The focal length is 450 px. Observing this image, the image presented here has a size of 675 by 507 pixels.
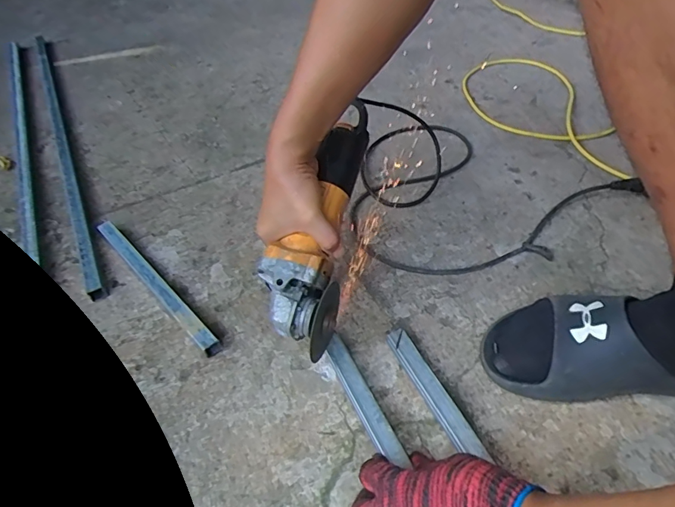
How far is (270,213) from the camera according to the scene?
0.473 m

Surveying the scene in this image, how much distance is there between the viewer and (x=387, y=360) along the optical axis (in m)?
0.497

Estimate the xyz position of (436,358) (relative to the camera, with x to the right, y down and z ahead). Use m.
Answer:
(0.110, 0.117, 0.494)

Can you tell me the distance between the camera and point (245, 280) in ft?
1.935

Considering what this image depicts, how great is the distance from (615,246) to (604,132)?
267 millimetres

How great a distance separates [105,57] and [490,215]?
99.1 cm

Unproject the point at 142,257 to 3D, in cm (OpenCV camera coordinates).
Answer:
(-25.9, 0.5, 59.1)

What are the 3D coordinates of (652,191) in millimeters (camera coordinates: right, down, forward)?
(239, -47, 338)

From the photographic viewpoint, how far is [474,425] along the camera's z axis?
0.442 m

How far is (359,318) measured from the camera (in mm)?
540

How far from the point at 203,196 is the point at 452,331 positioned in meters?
0.440

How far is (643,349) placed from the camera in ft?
1.357

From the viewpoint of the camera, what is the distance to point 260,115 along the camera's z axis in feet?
2.852

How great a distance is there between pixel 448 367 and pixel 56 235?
59.3 cm

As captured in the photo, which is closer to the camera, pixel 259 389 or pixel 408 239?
pixel 259 389

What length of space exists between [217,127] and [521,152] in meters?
0.555

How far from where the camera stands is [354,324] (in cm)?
53.4

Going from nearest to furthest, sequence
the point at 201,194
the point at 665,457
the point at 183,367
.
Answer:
the point at 665,457, the point at 183,367, the point at 201,194

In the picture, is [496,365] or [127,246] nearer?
[496,365]

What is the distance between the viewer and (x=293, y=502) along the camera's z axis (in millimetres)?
405

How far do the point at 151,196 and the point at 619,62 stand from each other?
25.63 inches

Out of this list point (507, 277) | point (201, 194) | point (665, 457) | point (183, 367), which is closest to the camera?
point (665, 457)

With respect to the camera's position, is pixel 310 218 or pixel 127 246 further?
pixel 127 246
